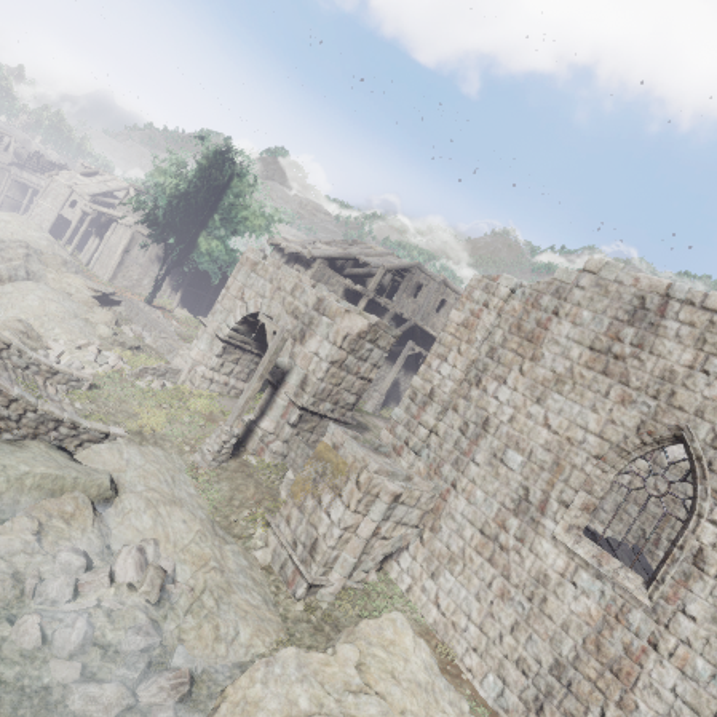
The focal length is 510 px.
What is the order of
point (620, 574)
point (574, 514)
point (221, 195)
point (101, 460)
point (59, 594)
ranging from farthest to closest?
point (221, 195), point (101, 460), point (574, 514), point (620, 574), point (59, 594)

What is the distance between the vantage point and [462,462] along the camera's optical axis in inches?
523

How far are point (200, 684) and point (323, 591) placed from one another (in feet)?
11.8

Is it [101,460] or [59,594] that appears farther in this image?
[101,460]

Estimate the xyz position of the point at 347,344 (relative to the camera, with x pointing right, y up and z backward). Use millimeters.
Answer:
(-411, 483, -17128)

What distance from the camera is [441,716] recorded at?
854 centimetres

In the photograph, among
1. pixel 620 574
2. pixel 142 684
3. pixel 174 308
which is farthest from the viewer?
pixel 174 308

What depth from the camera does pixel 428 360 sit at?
14.6 metres

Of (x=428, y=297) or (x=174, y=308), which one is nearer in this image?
(x=428, y=297)

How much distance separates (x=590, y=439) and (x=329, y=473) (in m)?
5.94

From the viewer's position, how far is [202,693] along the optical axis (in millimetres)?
8928

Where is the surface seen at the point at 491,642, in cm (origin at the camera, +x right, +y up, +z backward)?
(285, -617, -1133)

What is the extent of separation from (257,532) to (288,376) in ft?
18.3

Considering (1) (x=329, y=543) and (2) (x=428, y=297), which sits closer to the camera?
(1) (x=329, y=543)

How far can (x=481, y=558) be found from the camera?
12.2m

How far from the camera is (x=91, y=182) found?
2006 inches

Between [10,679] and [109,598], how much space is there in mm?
1976

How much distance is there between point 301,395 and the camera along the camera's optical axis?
1717 centimetres

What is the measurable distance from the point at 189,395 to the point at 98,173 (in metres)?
45.9

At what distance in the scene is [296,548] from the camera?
12381mm

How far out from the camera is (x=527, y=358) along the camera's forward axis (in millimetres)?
13056

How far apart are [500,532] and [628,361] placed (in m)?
4.78

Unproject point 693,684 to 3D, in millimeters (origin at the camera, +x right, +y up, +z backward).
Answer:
(5691, -5556, -9120)
